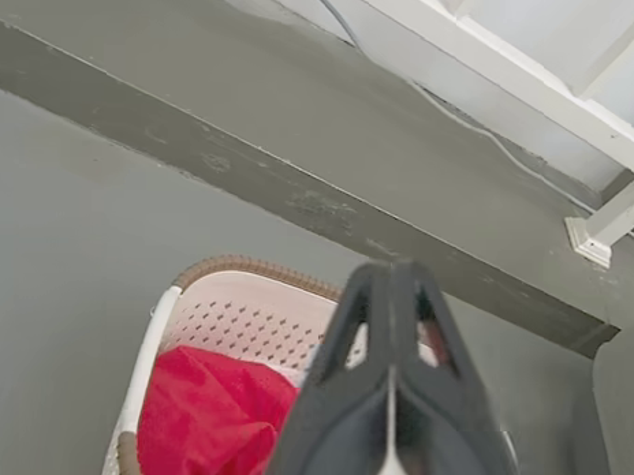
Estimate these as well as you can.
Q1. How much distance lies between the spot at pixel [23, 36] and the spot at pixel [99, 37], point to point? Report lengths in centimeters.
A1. Close to 7.4cm.

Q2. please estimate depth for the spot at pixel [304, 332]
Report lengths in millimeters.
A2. The camera is 564mm from the spot at pixel [304, 332].

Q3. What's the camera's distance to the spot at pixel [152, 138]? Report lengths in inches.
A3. 27.9in or so.

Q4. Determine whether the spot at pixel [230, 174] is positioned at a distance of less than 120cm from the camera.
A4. Yes

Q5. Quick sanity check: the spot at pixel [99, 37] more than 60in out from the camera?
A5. No

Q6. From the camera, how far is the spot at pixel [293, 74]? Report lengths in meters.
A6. The camera is 0.838m from the spot at pixel [293, 74].

